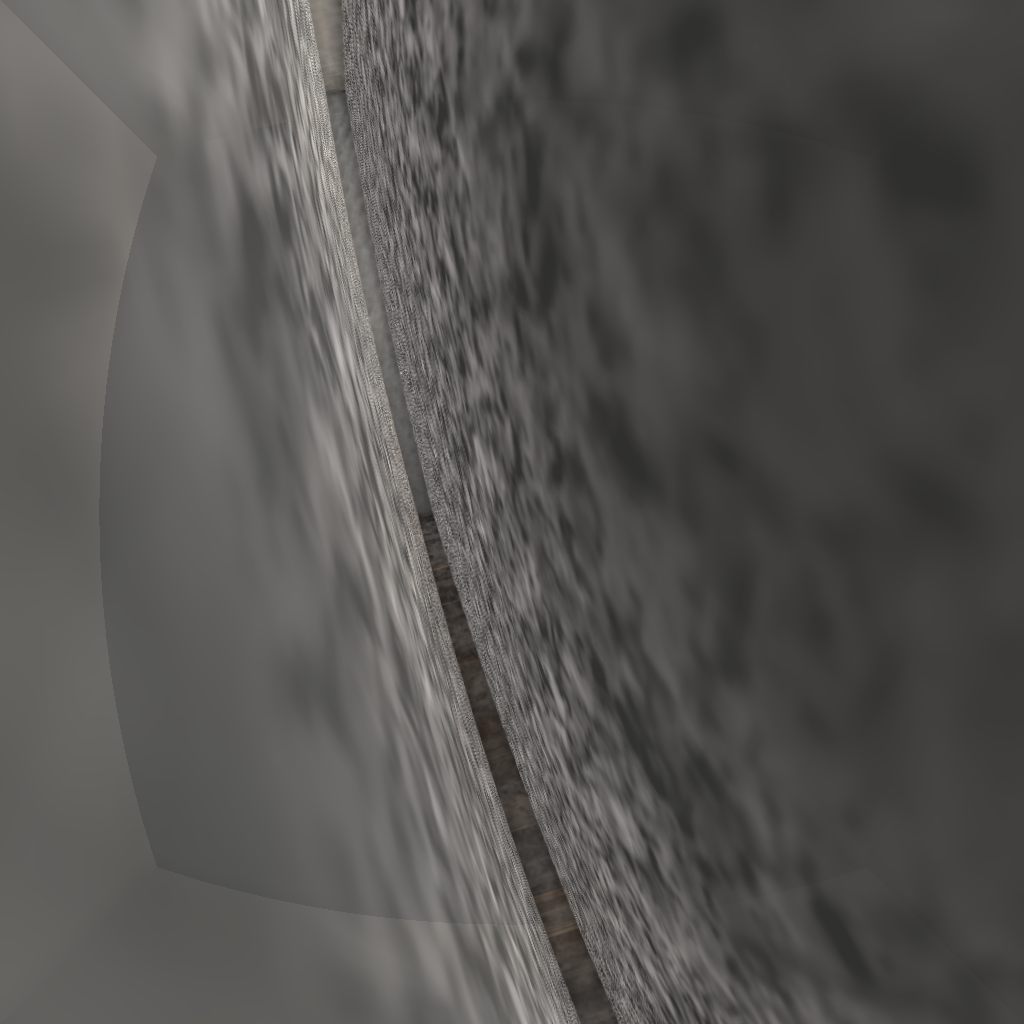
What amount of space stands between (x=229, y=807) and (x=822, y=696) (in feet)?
0.392

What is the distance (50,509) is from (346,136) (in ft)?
9.655

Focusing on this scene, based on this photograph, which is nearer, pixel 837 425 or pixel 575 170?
pixel 837 425

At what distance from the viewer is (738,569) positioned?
13.1 centimetres

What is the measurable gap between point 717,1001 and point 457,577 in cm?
197.9

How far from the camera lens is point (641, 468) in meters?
0.176

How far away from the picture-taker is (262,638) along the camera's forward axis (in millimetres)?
61

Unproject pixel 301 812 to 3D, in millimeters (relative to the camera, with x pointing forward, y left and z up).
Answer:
(52, 25, -36)

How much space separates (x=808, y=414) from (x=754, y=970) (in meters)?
0.237

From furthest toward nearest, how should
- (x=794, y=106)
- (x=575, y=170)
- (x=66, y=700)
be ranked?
(x=575, y=170), (x=794, y=106), (x=66, y=700)

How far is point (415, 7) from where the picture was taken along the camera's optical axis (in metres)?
0.272

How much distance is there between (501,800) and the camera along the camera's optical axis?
169.2 centimetres

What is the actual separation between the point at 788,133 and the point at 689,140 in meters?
0.032

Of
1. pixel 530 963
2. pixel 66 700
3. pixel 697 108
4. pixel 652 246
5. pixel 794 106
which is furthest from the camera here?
pixel 530 963

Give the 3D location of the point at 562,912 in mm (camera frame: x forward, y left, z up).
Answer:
(1308, -158, -1254)

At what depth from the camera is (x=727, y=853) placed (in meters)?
0.169

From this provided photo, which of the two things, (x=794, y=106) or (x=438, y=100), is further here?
(x=438, y=100)

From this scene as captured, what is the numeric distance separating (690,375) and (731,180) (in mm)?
54

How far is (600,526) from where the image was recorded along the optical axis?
9.23 inches

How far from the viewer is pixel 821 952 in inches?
4.12

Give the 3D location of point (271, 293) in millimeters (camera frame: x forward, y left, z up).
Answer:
(116, 61, 56)

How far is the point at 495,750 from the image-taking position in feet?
6.167

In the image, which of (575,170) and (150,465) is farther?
(575,170)
